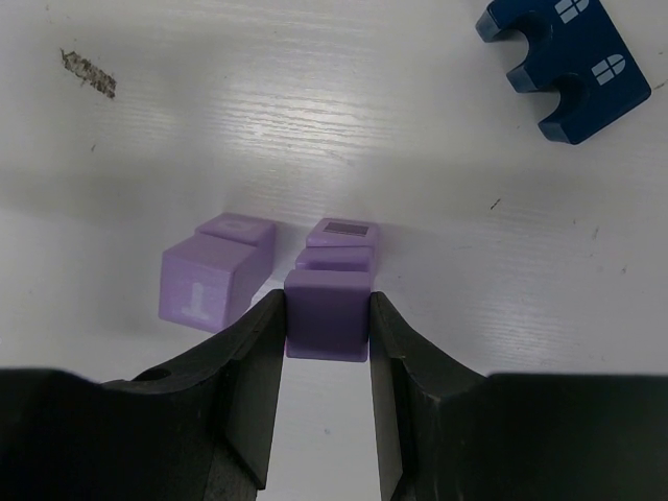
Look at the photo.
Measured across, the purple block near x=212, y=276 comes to 39 millimetres.
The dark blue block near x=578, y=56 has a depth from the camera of 140 millimetres.
